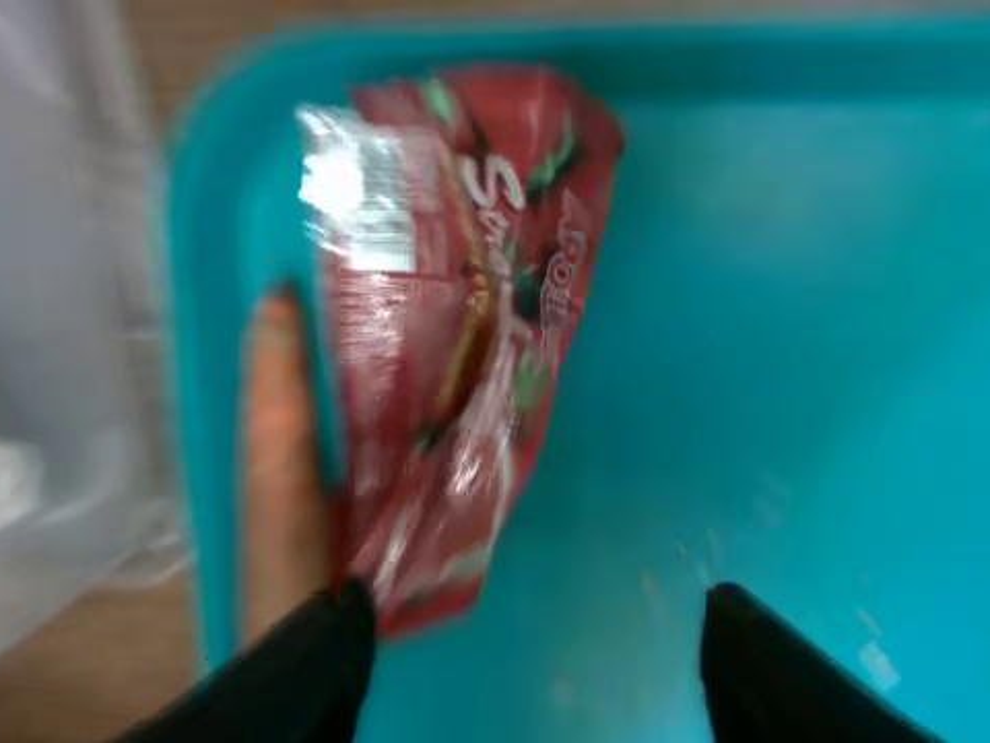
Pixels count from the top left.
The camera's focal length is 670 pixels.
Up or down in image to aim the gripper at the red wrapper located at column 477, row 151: up
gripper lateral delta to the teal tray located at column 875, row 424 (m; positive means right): 0.078
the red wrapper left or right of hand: left
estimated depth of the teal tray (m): 0.155
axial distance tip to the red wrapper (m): 0.059
